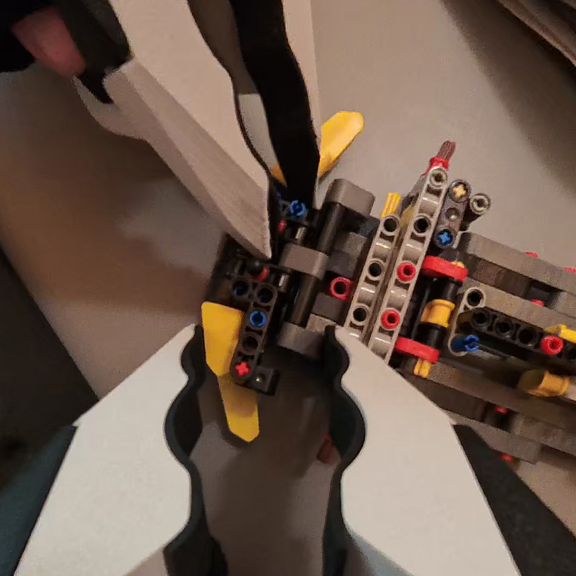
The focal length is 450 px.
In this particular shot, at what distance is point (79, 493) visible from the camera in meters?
0.07

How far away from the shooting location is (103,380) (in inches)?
6.31

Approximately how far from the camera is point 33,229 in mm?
172

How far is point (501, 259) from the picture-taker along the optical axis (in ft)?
0.57

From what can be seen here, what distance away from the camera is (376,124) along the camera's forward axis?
0.20 metres

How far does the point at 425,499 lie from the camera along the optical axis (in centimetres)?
7.2

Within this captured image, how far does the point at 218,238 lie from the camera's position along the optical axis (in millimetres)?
178

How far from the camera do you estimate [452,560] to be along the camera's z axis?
0.201 ft

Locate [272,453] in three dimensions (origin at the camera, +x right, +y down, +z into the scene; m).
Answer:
(-0.006, 0.063, 0.160)

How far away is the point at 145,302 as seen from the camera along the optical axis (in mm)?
169
